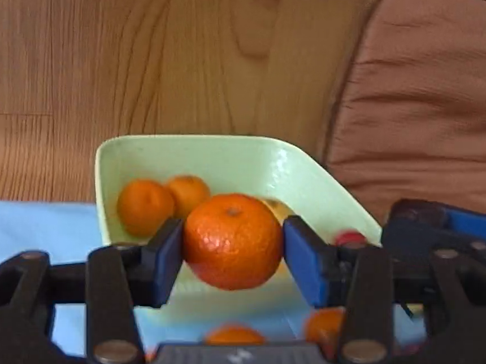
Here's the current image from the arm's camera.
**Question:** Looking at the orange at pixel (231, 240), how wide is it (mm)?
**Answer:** 33

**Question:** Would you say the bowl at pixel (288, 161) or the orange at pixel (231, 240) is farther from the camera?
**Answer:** bowl

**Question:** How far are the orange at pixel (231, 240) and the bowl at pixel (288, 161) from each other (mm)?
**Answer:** 229

